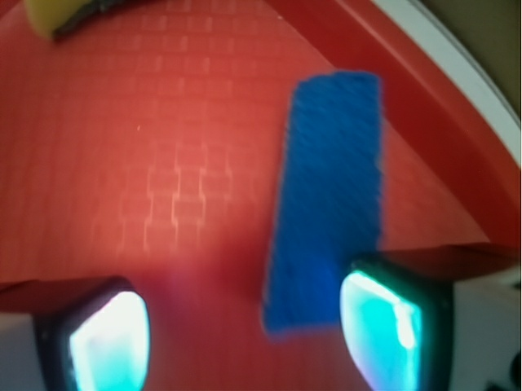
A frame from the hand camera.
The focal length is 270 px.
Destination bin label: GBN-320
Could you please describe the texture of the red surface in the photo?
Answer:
The red surface has a raised, grid-like pattern that looks a bit like woven or brick-shaped bumps.
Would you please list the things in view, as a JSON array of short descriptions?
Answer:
["blue rectangular object with a fuzzy look", "red textured surface with a raised edge", "yellow object with a dark part, partly in view", "two gripper fingers with shiny, light-coloured tips"]
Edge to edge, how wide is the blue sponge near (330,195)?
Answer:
Approx. 1.5 in
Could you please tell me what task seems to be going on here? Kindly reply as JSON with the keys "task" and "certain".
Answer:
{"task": "the gripper appears to be reaching toward a blue object, perhaps to pick it up or after setting it down", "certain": false}
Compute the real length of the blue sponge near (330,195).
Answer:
Approx. 4.0 in
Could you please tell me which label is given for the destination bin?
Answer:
It is GBN-320.
